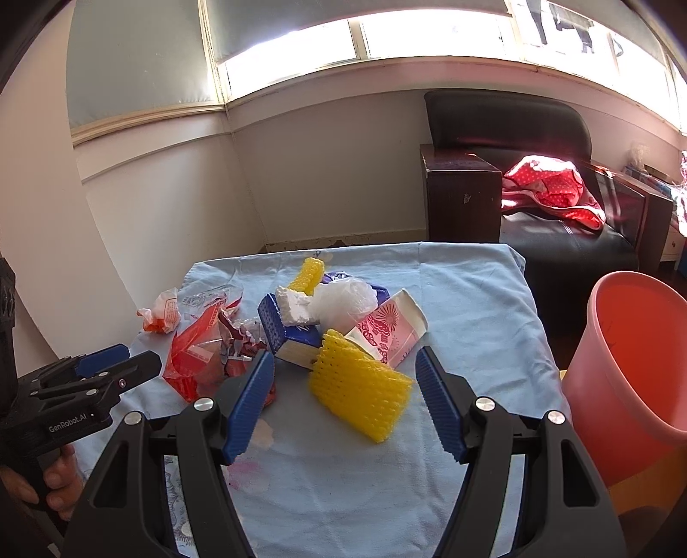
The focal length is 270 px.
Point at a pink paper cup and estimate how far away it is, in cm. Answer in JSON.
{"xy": [390, 331], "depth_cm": 22.1}
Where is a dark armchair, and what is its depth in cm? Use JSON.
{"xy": [515, 142], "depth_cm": 79.5}
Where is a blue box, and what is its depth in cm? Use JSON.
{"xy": [284, 335], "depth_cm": 19.9}
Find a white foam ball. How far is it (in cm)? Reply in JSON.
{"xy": [344, 301], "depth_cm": 22.2}
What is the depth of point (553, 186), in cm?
64.1
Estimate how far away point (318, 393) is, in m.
0.197
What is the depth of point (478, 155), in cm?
84.0
